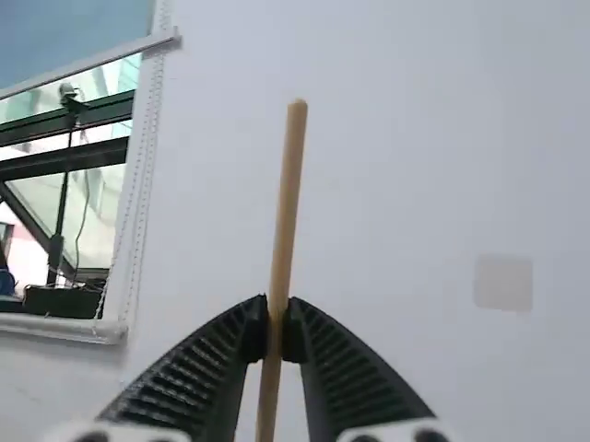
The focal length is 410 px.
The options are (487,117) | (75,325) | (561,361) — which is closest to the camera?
(561,361)

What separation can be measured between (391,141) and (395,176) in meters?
0.04

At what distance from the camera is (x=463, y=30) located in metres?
0.50

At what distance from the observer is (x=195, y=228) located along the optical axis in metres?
0.60

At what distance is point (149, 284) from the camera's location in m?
0.62

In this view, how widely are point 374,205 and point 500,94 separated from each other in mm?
187

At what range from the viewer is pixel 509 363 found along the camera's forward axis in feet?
1.41

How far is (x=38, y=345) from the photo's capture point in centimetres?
67.6

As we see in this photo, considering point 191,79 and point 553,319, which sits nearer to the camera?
point 553,319

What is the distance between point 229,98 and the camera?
62.6cm

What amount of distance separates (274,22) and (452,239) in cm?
41.1

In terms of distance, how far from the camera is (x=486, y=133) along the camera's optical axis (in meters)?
0.47

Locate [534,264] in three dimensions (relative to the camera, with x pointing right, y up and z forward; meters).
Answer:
(0.239, -0.045, 0.434)

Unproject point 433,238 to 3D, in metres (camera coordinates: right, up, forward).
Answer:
(0.148, -0.019, 0.474)

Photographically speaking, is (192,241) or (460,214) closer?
(460,214)

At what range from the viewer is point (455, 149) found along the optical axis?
479mm

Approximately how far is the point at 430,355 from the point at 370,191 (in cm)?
20.1

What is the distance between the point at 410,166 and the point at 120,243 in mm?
453

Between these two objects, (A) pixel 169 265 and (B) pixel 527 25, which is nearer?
(B) pixel 527 25

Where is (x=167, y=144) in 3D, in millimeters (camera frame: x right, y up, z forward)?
(-215, 122, 657)

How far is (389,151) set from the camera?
51.0cm

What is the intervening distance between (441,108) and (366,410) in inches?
18.52

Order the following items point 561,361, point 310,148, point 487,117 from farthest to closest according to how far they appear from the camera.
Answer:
point 310,148
point 487,117
point 561,361
